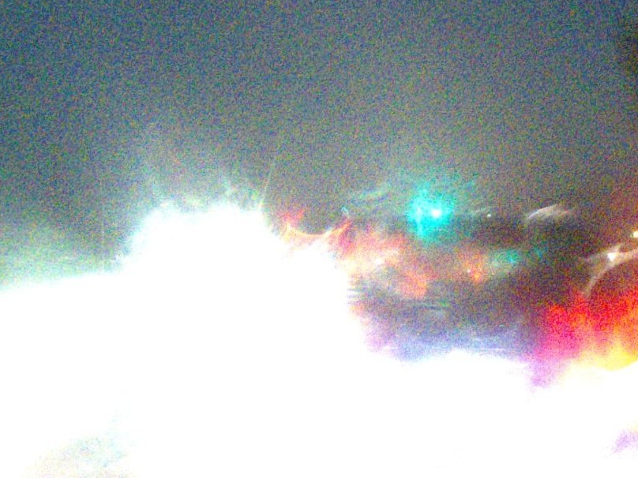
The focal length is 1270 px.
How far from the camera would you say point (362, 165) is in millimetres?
5322

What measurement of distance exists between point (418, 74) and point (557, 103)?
0.61 meters

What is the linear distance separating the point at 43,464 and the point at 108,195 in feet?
61.8

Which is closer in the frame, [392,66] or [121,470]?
[392,66]

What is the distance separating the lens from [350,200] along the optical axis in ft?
17.7

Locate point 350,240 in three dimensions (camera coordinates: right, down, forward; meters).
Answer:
(0.13, 0.01, 5.41)

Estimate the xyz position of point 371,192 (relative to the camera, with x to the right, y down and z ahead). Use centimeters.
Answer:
(22, -19, 537)

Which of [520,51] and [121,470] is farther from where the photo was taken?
[121,470]

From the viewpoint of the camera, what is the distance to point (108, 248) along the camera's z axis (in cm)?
2825

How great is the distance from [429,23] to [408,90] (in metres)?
0.27

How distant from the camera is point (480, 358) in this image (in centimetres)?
526

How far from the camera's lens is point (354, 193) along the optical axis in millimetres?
5451

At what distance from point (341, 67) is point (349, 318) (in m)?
0.98

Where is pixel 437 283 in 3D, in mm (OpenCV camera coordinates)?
(494, 176, 5300)

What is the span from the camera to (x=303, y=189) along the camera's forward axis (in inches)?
209

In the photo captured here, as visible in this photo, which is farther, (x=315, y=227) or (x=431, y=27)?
(x=315, y=227)

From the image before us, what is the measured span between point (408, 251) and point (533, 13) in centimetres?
108

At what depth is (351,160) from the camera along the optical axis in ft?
17.5

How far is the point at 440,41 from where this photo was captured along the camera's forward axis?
518cm

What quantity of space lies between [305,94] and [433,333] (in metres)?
1.09

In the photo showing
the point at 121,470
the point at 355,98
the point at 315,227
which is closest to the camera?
the point at 355,98

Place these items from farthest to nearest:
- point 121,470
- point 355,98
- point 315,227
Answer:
point 121,470 → point 315,227 → point 355,98

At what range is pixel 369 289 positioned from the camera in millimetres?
5326
